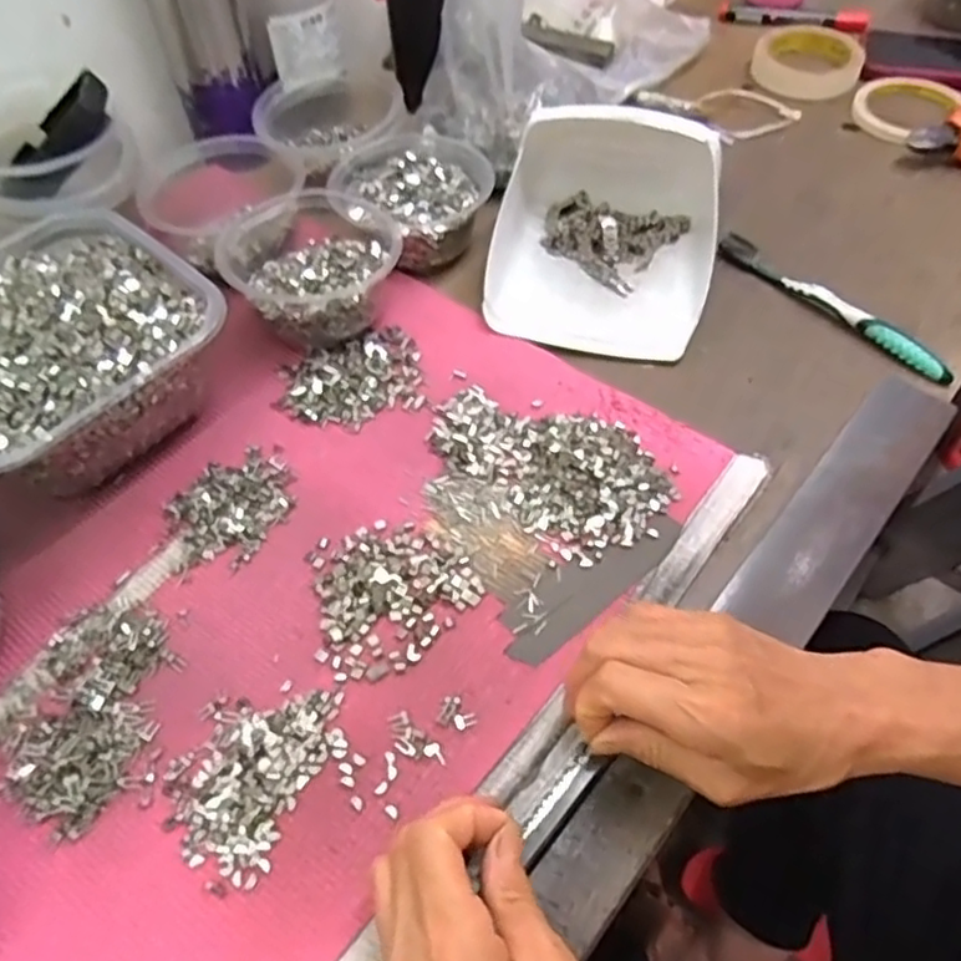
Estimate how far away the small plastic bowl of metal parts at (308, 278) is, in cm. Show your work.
Opposite edges: (213, 254), (401, 254)
True size ≈ 12.9 cm
Size in the image = 401 - 213 = 188 px
Focal length ≈ 780 px
Depth = focal length · true size / size in the image = 780 · 12.9 / 188 = 53.5 cm
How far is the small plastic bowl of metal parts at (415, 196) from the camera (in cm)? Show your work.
Opposite edges: (355, 150), (454, 261)
True size ≈ 11.3 cm
Size in the image = √((454 - 355)² + (261 - 150)²) = 149 px
Depth = focal length · true size / size in the image = 780 · 11.3 / 149 = 59.2 cm
